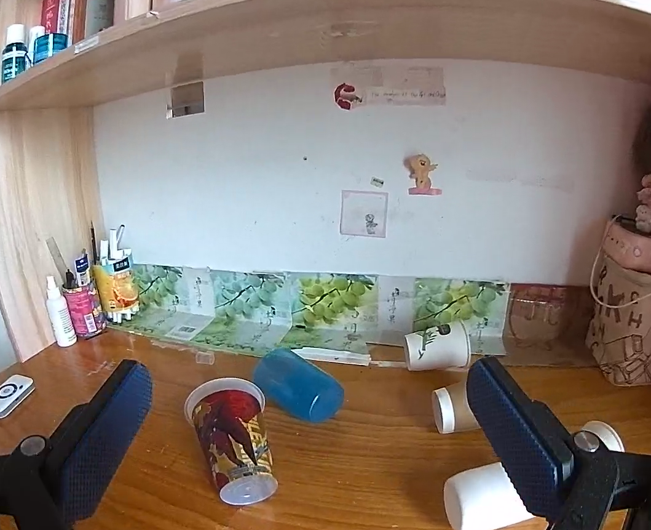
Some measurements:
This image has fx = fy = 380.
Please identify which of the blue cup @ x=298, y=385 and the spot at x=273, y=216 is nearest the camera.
The blue cup @ x=298, y=385 is closest.
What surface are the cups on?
A brown wooden desktop
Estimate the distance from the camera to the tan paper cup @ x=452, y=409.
37.4 cm from the camera.
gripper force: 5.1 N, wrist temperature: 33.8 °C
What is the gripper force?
The gripper force is 5.1 N.
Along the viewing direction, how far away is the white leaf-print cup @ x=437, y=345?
About 49.4 cm.
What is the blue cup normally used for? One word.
Drinking
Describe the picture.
Several cups, most of them lying on their sides, are scattered on a wooden desk below a shelf, with two dark gripper fingers in the foreground.
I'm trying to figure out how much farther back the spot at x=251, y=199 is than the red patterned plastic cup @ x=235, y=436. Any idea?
Estimated 29.4 cm.
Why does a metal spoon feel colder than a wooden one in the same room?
Metal conducts heat away from your hand faster than wood does.
